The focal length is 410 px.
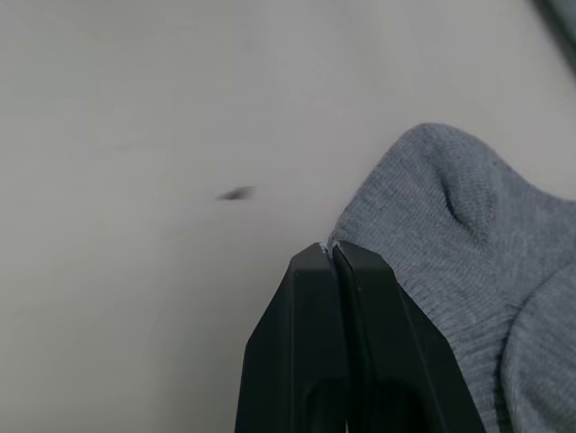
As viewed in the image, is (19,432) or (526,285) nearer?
(19,432)

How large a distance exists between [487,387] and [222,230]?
0.244 feet

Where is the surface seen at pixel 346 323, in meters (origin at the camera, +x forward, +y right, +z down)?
(0.067, 0.010, 0.018)

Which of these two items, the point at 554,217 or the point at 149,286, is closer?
the point at 149,286

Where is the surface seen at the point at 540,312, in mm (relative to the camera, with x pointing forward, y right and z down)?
(104, 66, 25)

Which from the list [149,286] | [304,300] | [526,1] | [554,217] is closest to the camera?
[304,300]

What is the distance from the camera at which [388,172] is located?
0.108 meters

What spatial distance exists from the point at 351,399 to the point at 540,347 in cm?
6.5

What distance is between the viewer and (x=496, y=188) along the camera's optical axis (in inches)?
4.47

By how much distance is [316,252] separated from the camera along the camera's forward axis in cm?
8.9

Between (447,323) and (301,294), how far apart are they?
0.049m

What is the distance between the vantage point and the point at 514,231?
0.370ft

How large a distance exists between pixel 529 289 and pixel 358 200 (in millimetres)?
54

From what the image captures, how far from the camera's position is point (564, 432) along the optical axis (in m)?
0.093

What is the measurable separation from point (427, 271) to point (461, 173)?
2.9cm

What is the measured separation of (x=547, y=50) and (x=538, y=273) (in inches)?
4.23

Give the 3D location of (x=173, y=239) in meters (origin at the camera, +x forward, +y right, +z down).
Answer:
(0.097, -0.027, 0.006)

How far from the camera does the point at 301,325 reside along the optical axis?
0.064 meters

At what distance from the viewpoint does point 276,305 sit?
2.90 inches

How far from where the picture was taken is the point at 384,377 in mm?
57

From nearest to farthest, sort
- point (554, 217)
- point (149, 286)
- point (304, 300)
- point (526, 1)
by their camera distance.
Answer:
point (304, 300) < point (149, 286) < point (554, 217) < point (526, 1)

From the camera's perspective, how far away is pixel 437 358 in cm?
6.3

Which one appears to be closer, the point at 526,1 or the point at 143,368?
the point at 143,368
